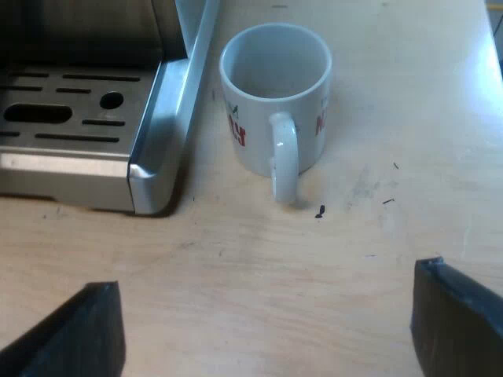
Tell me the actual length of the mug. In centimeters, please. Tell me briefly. Along its longest axis, the mug measures 13.5 cm.
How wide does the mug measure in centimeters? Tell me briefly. Edge to edge, the mug spans 7.5 cm.
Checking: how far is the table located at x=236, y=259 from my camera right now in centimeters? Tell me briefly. The depth of the table is 36.8 cm.
